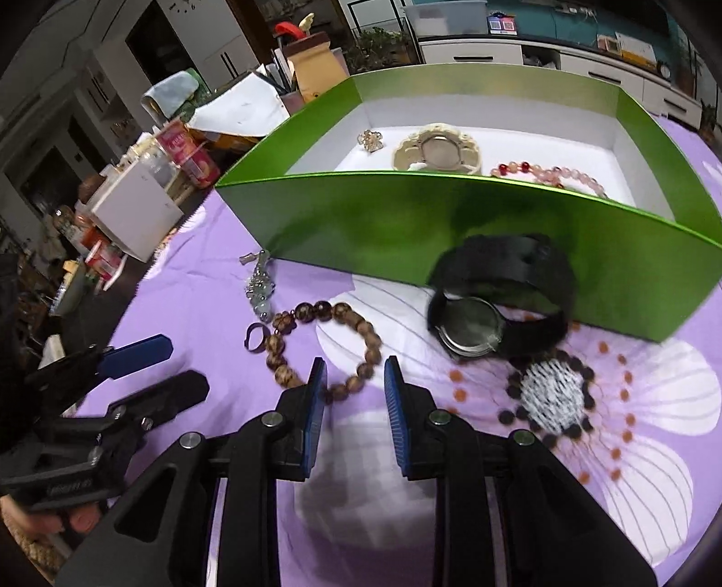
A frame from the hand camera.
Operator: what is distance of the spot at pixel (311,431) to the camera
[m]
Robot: 0.079 m
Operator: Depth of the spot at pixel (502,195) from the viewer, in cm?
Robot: 7.9 cm
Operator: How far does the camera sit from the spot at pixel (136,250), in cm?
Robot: 30.1 cm
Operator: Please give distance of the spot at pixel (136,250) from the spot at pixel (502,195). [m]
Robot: 0.427 m
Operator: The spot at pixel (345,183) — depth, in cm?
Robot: 10.8 cm
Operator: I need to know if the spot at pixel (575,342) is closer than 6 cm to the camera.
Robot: no
